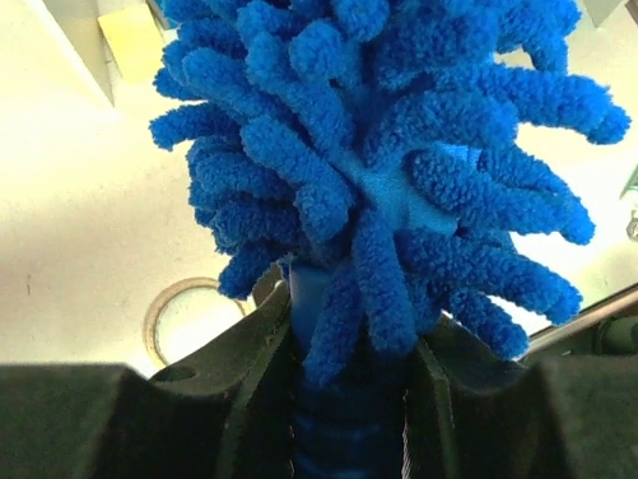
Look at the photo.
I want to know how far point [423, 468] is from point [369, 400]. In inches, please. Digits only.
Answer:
0.6
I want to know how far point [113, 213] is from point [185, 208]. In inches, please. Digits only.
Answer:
2.5
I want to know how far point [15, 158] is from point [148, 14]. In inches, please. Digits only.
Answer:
7.6
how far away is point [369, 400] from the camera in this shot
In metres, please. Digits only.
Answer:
0.094
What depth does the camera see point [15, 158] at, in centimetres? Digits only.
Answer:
48.3
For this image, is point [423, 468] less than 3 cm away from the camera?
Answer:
nope
